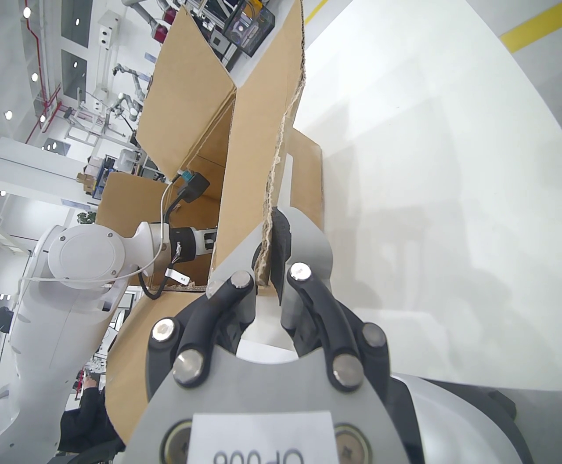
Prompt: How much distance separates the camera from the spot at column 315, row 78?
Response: Approx. 39.6 centimeters.

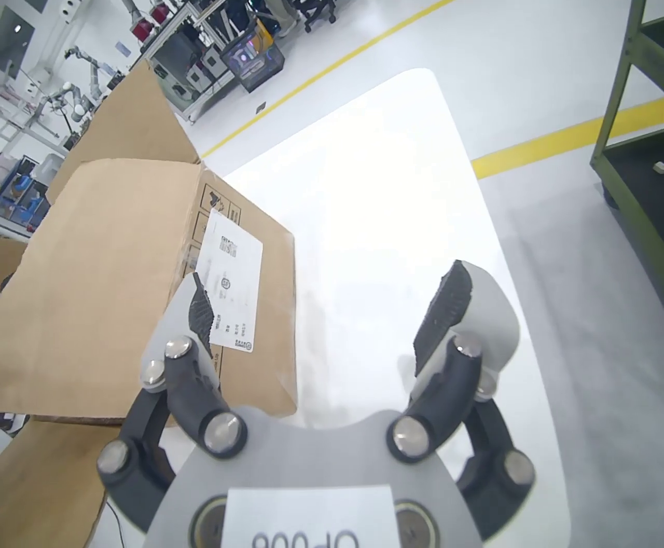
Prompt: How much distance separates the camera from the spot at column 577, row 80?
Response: Approx. 80.7 centimeters.

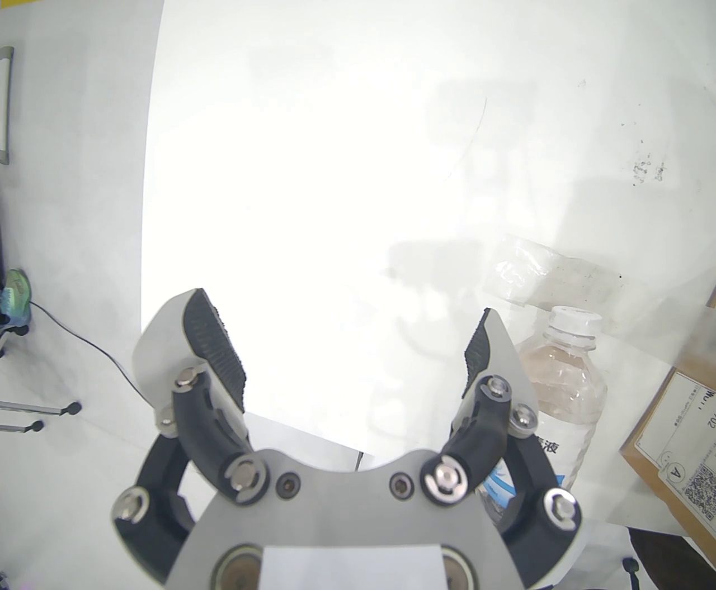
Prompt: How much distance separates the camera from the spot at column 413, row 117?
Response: Approx. 19.3 centimeters.

